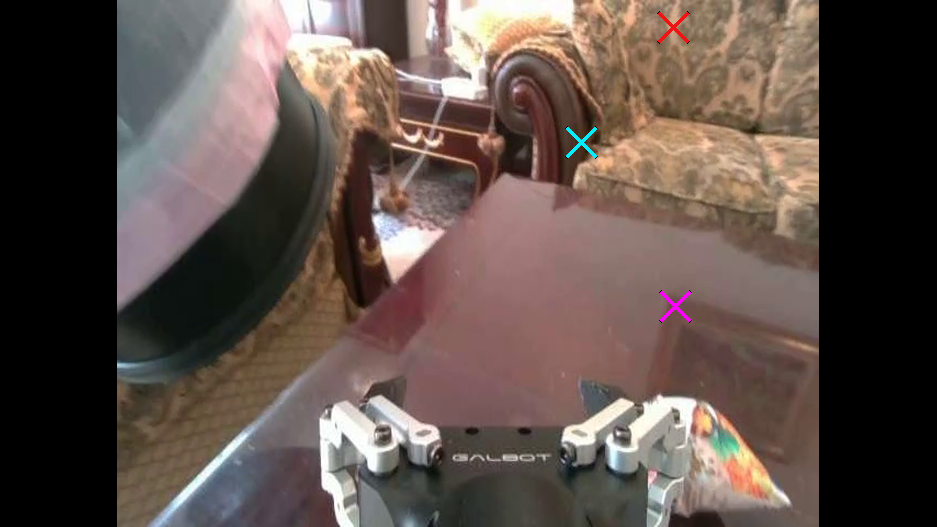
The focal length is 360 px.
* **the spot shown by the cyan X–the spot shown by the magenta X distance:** 76.0 cm
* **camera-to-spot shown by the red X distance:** 136.1 cm
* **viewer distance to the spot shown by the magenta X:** 46.7 cm
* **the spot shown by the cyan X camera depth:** 114.2 cm
